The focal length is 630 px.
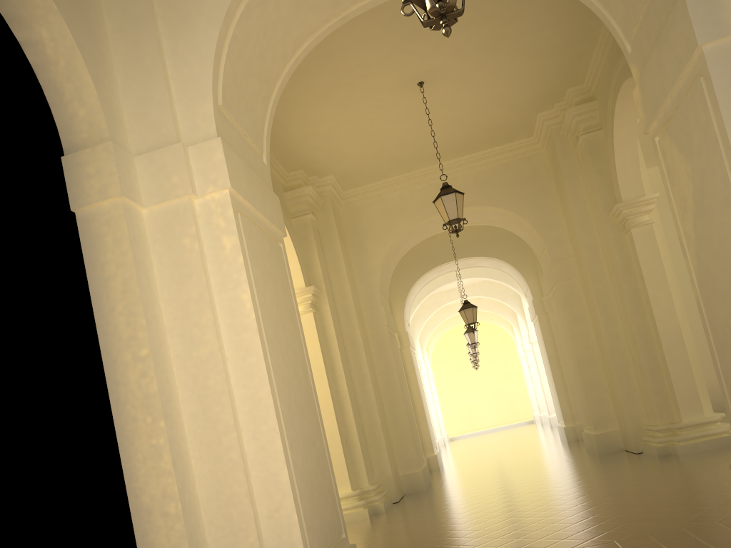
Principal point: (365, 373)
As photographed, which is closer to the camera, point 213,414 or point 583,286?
point 213,414

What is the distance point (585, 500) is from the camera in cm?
797

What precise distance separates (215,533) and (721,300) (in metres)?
4.43

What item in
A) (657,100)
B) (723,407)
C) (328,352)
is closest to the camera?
(657,100)

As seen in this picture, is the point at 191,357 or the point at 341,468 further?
the point at 341,468

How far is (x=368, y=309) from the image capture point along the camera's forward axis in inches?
528

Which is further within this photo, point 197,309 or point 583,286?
point 583,286

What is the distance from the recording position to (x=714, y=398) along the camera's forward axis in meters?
16.2

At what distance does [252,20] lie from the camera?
5.42 metres

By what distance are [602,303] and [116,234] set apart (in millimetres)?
9316

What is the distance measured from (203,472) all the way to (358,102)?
7344 millimetres

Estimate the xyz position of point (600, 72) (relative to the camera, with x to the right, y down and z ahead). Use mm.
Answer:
(3874, -4964, 10297)

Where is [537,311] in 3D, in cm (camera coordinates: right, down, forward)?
(470, -171, 1713)

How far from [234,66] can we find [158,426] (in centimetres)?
320

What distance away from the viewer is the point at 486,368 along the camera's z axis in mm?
39117

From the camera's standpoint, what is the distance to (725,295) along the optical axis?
4973 mm

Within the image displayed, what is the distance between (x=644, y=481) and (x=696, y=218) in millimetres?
4293

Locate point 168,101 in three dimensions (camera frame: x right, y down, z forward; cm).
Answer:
(-158, -218, 500)

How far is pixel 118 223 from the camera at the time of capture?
469cm

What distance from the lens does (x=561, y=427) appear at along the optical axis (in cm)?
1733

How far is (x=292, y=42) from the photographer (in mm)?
6090

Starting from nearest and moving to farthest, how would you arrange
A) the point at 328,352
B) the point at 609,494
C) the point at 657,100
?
the point at 657,100
the point at 609,494
the point at 328,352

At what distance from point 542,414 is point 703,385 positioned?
19.2 m
